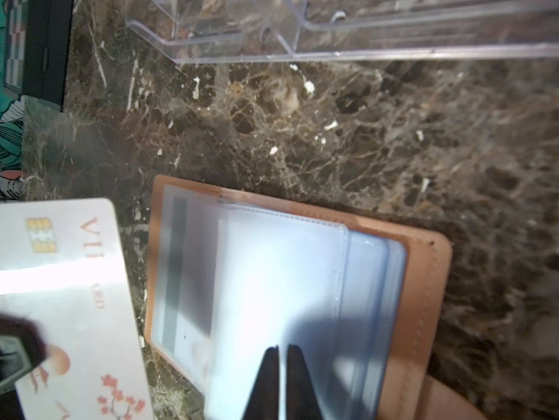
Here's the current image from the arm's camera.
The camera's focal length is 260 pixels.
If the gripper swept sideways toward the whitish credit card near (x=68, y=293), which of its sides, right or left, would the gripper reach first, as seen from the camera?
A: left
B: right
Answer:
B
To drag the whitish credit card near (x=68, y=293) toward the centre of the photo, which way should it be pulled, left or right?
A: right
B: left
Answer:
A
